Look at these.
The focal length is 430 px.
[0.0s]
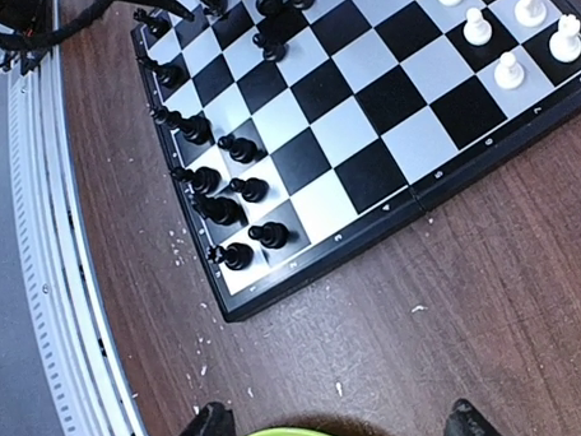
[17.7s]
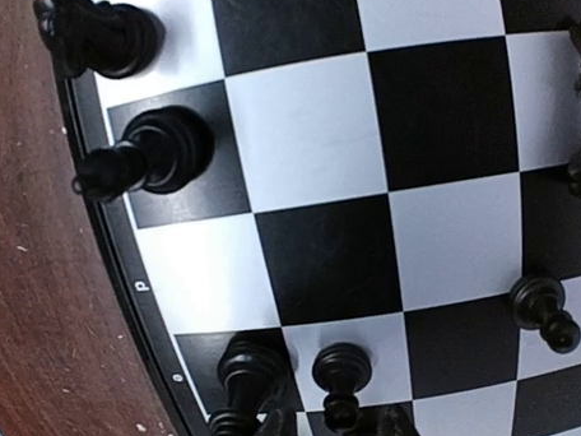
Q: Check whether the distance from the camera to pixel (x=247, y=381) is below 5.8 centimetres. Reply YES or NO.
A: NO
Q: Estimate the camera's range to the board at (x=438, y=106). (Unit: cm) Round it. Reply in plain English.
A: It's 9 centimetres away.
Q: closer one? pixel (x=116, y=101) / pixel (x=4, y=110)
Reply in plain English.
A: Pixel (x=116, y=101), I think.
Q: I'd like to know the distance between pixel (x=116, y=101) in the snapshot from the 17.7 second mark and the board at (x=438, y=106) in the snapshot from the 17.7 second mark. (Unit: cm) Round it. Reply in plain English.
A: roughly 8 centimetres
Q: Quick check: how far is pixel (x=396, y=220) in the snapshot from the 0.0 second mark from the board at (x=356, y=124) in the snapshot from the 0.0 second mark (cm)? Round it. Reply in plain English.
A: About 6 centimetres.
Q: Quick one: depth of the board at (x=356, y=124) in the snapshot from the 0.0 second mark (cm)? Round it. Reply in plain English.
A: Approximately 24 centimetres.
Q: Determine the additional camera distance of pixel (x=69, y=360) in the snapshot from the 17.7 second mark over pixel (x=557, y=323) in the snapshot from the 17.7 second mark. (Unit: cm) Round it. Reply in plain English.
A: Around 7 centimetres deeper.
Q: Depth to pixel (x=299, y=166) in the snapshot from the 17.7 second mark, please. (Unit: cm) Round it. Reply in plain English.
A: 10 centimetres.
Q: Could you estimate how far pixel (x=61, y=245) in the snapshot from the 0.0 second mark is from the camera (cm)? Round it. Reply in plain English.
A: Its depth is about 40 centimetres.
